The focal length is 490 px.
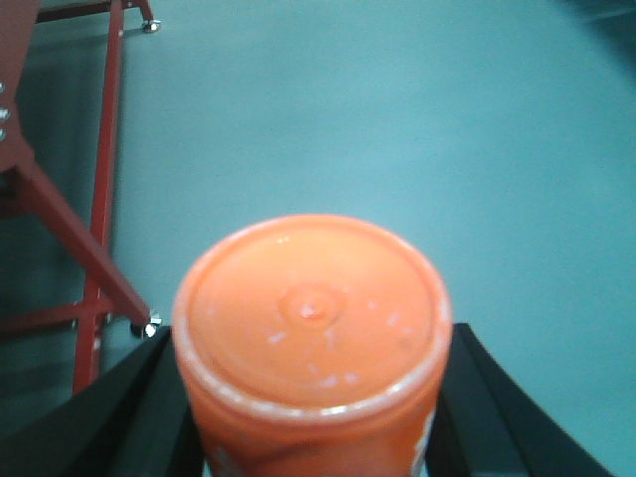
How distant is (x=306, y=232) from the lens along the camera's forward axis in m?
0.119

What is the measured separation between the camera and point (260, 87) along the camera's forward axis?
1.776 m

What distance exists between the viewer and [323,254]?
11.5cm

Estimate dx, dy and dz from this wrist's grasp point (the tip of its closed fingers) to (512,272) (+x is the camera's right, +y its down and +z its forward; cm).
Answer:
(53.2, 11.5, 115.5)

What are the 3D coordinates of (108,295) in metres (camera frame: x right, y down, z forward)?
(-0.462, 0.185, 1.153)

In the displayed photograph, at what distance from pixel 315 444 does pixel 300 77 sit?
5.843 feet

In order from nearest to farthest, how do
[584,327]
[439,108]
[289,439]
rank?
[289,439], [584,327], [439,108]

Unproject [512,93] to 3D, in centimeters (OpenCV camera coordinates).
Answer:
(69.5, -41.5, 166.8)

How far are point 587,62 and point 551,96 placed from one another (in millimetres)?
254

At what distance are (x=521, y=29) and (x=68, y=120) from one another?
1.709 meters

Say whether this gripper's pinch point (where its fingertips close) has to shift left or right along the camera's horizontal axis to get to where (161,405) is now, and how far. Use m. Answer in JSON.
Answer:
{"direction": "left", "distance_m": 0.030}

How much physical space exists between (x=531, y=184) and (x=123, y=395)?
1521mm

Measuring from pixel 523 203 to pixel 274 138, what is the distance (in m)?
0.782

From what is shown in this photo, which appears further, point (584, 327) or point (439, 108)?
point (439, 108)

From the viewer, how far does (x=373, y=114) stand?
164.2 cm

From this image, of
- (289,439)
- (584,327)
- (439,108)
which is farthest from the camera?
(439,108)

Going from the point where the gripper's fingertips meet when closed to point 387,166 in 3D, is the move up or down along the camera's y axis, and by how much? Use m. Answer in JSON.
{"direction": "up", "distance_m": 0.186}

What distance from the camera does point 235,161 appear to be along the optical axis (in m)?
1.573

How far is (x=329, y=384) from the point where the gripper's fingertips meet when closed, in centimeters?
2.8

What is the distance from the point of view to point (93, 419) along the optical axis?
82 millimetres

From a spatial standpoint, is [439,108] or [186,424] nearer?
[186,424]

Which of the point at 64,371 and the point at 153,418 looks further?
the point at 64,371

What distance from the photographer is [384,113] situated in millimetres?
1643

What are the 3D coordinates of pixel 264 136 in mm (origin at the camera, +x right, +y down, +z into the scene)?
(-138, -265, 1620)

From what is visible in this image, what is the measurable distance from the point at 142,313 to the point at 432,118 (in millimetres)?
1072

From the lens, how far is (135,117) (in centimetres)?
173.7

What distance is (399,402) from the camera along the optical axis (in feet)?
0.302
